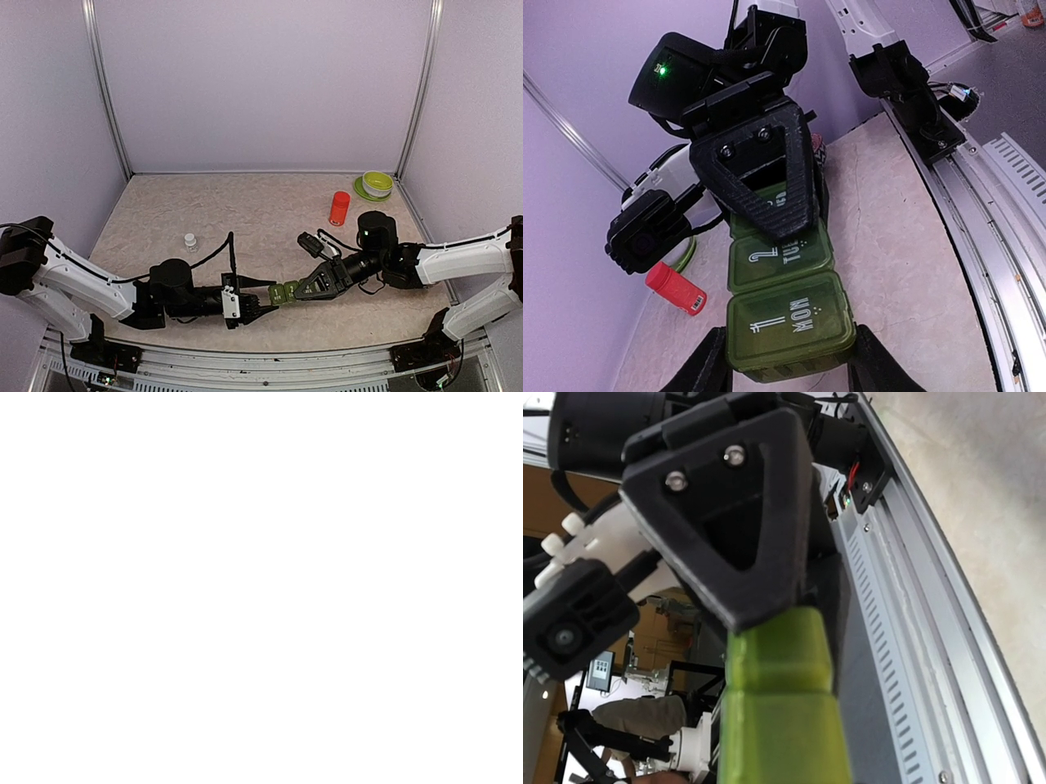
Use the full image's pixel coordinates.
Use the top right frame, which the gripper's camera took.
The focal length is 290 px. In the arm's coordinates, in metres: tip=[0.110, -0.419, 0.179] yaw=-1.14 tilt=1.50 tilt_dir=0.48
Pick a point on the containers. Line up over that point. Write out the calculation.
Containers: pixel (785, 318)
Where the gripper would land: (788, 338)
Error right in the image ≈ 0.009 m
Error up in the image ≈ -0.002 m
Image right, in the arm's axes = (cos(yaw), sin(yaw)) = (cos(-1.14), sin(-1.14)) = (0.418, -0.909)
Image up, in the arm's axes = (-sin(yaw), cos(yaw)) = (0.909, 0.418)
Move = error right · image right + error up · image up = 0.009 · (0.418, -0.909) + (-0.002) · (0.909, 0.418) = (0.002, -0.009) m
Target = tip + move = (0.110, -0.419) + (0.002, -0.009) = (0.112, -0.428) m
Length of the move = √(0.002² + (-0.009)²) = 0.009 m
Lined up before the move (within 0.02 m)? 0.009 < 0.02, so yes
